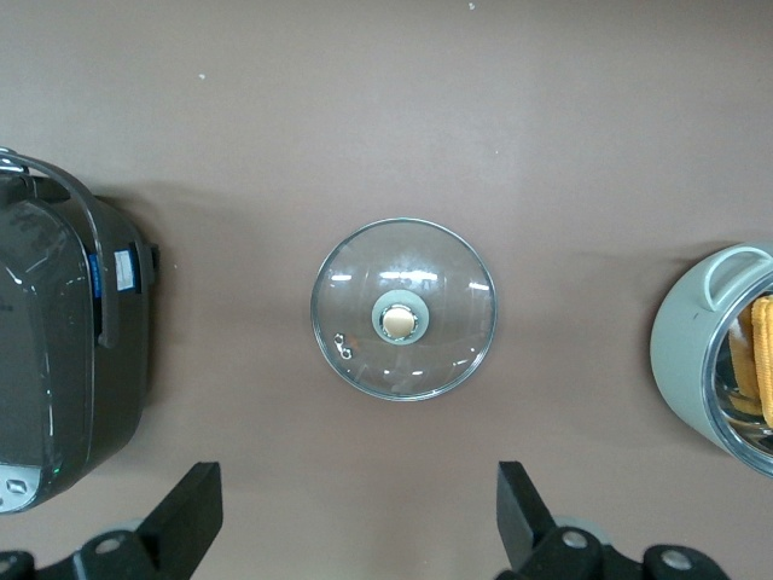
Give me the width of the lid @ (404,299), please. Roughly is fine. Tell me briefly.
Looks like 237mm.
